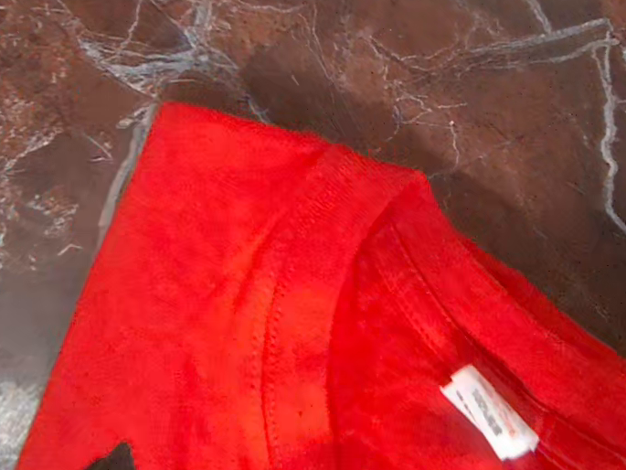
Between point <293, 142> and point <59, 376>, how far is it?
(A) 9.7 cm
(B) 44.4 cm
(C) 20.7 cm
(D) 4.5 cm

A

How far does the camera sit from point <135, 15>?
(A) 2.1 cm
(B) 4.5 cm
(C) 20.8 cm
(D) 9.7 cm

C

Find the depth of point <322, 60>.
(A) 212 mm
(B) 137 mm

A

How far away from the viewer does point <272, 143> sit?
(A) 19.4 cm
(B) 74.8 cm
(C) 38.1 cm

A

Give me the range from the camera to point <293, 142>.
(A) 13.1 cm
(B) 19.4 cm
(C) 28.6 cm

B

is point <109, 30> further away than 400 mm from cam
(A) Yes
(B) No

B

